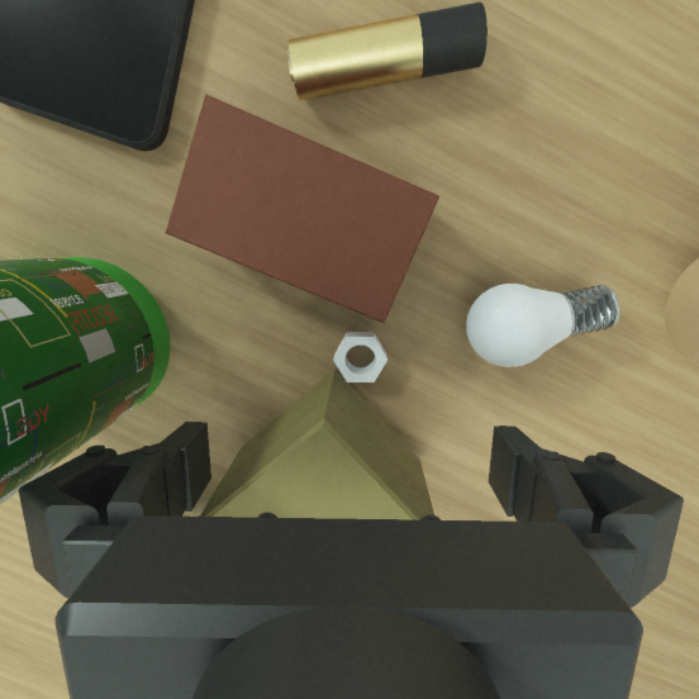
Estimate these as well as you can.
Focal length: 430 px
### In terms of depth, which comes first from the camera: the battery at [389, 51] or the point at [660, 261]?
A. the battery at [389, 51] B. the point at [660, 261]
A

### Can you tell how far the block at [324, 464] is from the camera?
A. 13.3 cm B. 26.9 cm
A

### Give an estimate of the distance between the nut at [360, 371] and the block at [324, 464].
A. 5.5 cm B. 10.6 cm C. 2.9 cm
A

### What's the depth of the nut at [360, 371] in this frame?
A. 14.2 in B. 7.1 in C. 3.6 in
B

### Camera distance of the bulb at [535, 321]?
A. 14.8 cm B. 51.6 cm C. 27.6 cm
A

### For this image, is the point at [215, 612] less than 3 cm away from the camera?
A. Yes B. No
B

